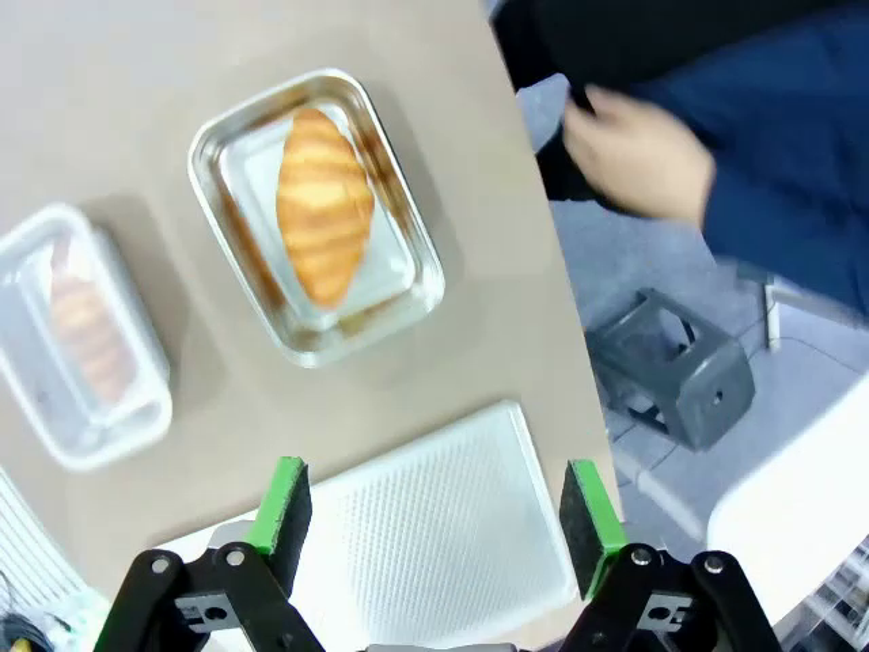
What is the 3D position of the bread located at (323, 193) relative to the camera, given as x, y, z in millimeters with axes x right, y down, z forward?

(-75, -95, 314)

